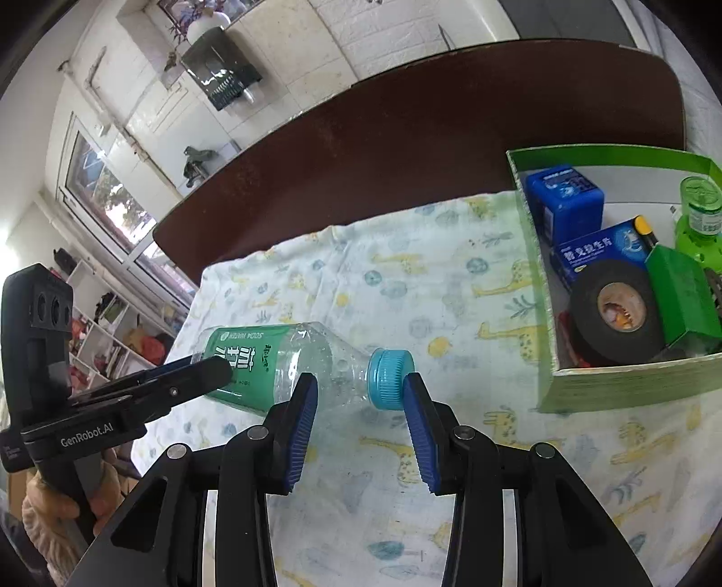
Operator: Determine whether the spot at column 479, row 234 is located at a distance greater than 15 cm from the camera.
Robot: yes
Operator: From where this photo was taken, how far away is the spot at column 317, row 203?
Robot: 31.1 cm
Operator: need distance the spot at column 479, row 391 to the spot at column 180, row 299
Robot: 250.8 cm
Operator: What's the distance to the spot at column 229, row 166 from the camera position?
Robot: 28.5 cm
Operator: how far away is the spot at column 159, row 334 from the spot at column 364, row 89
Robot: 248.9 cm
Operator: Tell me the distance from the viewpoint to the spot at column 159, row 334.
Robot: 194.4 cm
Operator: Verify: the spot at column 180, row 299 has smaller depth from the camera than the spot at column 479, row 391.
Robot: no
